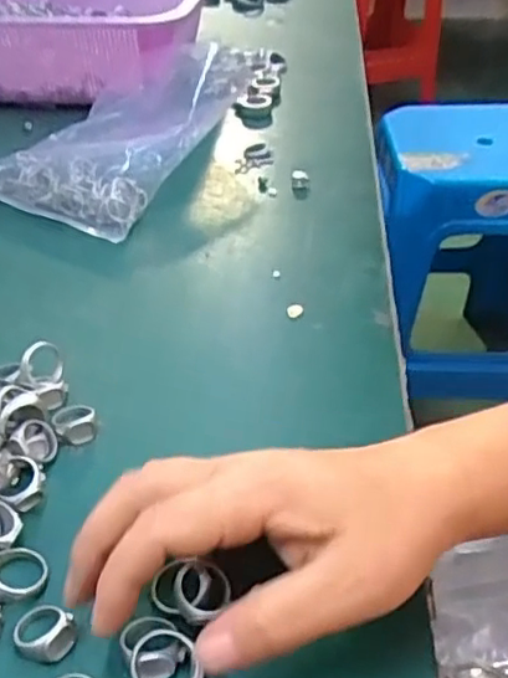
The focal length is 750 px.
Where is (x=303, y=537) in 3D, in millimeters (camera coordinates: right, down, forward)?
(16, 66, 249)

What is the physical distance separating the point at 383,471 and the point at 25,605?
14.8 cm

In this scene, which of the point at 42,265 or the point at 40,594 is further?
the point at 42,265

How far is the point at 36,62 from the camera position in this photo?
71.9cm

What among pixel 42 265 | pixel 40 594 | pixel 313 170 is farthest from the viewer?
pixel 313 170

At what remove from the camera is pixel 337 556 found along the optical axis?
242 mm

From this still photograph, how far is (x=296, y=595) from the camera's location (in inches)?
9.34

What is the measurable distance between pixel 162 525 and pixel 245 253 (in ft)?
0.896

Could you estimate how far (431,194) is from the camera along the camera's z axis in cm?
114.3

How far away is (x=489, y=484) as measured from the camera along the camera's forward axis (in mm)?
271

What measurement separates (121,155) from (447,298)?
117.9cm

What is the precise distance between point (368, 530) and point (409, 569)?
19 mm

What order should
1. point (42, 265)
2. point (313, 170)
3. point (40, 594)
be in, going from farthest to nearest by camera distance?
point (313, 170) > point (42, 265) > point (40, 594)

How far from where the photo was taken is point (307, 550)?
0.826 ft

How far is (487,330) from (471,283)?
0.122 meters

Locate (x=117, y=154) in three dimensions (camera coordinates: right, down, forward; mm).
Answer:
(-102, -134, 565)

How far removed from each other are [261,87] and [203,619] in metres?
0.552

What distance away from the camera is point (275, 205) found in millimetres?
557

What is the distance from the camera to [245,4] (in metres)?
0.952

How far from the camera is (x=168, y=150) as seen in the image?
549 millimetres

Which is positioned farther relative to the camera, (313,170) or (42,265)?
(313,170)

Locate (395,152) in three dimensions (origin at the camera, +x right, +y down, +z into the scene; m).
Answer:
(0.208, -0.276, 1.214)
